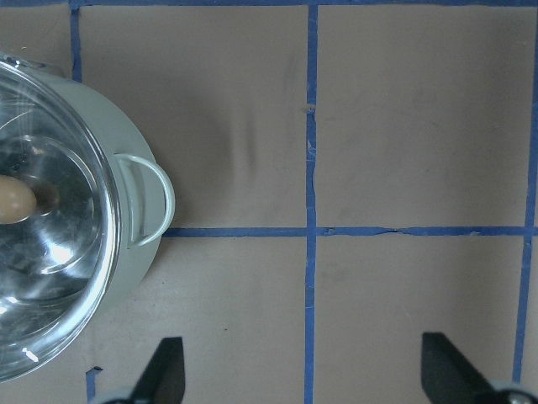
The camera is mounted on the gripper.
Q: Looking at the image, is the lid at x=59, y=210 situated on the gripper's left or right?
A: Left.
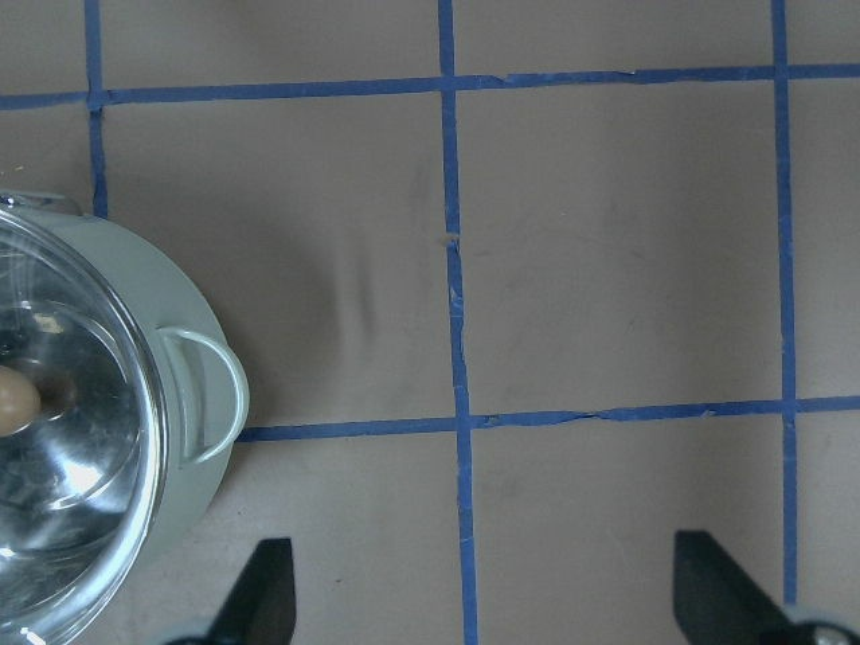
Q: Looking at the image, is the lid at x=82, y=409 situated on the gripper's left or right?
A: Left.
